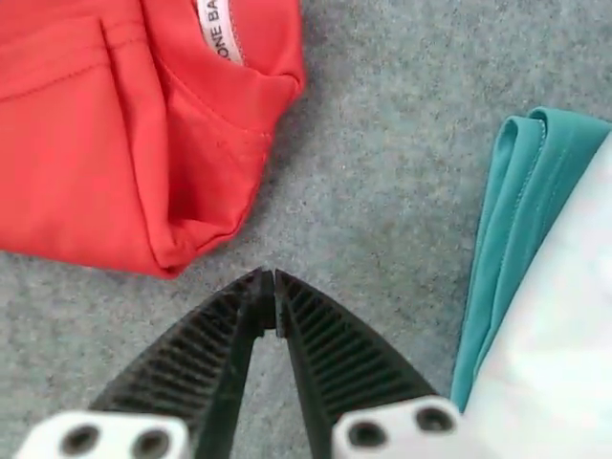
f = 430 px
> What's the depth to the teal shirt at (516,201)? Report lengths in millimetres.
It's roughly 170 millimetres from the lens.
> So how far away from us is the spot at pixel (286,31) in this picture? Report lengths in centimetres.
14.6 centimetres from the camera.
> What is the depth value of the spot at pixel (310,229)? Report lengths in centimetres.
Its depth is about 17.1 centimetres.
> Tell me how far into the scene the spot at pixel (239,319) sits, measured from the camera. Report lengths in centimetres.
The camera is 10.8 centimetres from the spot at pixel (239,319).
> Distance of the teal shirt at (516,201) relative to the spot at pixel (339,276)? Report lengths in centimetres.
Somewhere around 7.5 centimetres.
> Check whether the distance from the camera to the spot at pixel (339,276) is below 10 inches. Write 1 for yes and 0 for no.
1
